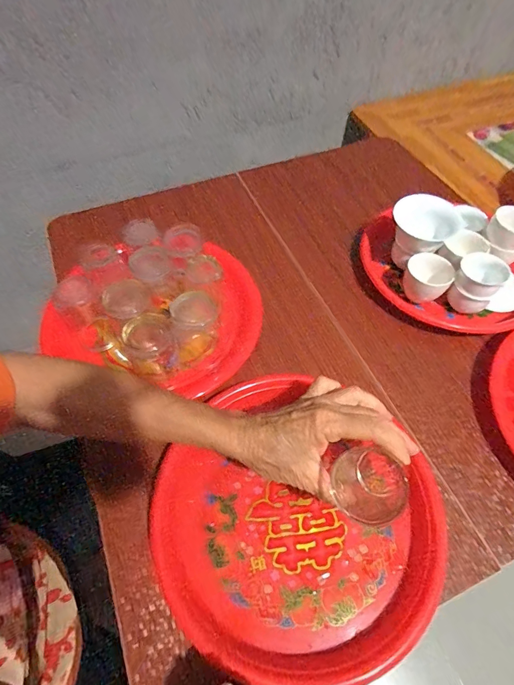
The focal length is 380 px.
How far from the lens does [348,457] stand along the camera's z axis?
34.1 cm

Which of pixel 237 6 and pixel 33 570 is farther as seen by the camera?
pixel 237 6

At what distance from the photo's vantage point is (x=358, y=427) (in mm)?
283

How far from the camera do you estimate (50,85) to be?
0.587 meters

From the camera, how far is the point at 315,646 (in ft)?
0.998

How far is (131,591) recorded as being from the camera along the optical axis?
0.328 meters

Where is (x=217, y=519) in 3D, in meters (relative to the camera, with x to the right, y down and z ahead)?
(-0.038, 0.167, 0.356)

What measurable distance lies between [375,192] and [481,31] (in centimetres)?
45.5

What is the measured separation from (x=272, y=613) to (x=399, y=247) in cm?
43.9

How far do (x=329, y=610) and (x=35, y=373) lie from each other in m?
0.310

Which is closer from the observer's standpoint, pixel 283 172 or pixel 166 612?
pixel 166 612

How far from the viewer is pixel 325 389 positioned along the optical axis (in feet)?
1.138

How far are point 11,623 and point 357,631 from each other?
0.272 m

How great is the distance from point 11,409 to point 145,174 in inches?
26.90

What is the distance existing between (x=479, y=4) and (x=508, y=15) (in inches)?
4.91

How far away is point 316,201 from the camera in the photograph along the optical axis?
74.4cm

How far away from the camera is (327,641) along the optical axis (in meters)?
0.307

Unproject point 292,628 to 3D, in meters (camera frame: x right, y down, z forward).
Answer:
(0.029, 0.237, 0.312)

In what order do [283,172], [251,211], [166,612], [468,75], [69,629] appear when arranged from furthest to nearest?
[468,75]
[283,172]
[251,211]
[69,629]
[166,612]

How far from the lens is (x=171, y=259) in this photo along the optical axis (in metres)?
0.449

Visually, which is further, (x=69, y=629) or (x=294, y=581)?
(x=69, y=629)

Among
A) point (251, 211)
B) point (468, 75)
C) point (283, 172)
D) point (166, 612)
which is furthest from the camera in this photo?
point (468, 75)

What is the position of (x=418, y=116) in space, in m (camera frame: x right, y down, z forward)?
(0.344, -0.483, 0.804)
